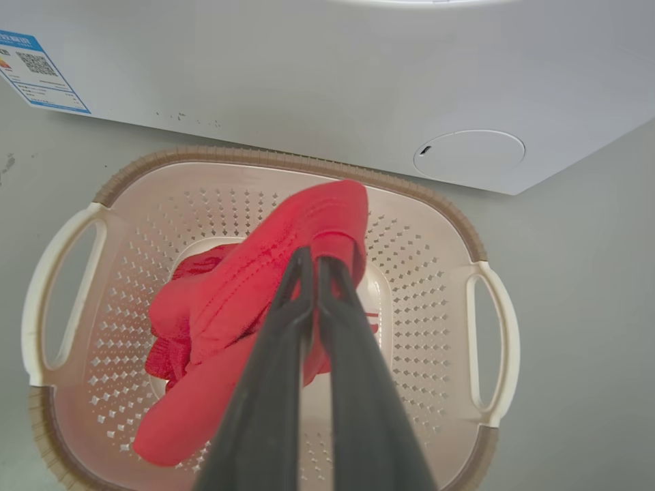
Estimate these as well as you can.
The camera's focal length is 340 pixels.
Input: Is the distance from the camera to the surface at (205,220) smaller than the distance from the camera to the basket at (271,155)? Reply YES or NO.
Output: NO
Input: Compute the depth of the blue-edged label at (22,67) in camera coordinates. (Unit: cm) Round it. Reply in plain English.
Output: Somewhere near 31 centimetres.
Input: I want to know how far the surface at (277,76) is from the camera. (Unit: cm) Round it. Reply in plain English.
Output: Depth: 29 centimetres.
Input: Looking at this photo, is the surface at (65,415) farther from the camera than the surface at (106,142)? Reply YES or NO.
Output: NO
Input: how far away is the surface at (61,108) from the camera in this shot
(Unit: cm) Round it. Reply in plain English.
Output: It's about 38 centimetres away.
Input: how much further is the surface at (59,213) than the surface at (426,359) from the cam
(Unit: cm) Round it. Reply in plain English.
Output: 5 centimetres more distance.
